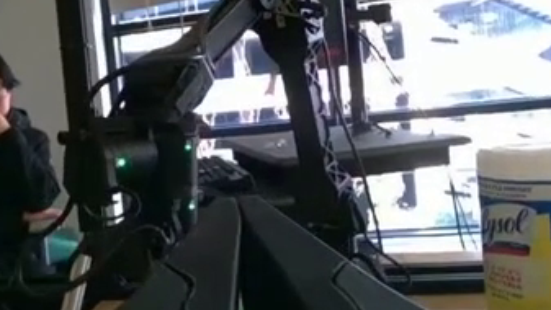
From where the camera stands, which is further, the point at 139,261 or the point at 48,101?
the point at 48,101

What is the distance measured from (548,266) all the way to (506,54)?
328.2 cm

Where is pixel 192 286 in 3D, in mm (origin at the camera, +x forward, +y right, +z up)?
(67, -11, -17)

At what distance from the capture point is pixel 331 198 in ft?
2.458

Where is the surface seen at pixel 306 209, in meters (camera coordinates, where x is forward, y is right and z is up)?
(0.760, 0.040, -0.075)

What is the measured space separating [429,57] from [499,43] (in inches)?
16.73

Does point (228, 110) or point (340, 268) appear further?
point (228, 110)

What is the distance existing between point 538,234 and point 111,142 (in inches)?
16.59

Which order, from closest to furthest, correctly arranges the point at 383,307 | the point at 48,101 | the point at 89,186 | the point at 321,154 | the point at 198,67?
the point at 383,307, the point at 89,186, the point at 198,67, the point at 321,154, the point at 48,101

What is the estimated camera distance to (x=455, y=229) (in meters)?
3.470

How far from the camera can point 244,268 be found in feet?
0.291

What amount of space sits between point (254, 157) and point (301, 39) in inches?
26.17

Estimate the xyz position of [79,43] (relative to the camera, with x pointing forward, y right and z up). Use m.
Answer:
(0.747, -0.292, 0.167)

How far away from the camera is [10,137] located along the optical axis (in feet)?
5.350

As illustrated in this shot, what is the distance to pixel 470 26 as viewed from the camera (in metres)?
3.543

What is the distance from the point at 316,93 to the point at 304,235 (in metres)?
0.642

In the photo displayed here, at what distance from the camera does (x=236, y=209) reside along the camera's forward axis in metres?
0.097

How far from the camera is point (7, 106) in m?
1.669

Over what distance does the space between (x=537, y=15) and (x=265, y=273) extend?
3891 millimetres

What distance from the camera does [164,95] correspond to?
0.480 m

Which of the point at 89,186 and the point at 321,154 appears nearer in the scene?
the point at 89,186

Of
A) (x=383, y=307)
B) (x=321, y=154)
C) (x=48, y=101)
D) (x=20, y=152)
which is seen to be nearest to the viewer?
(x=383, y=307)

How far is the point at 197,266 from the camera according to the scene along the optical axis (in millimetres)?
73
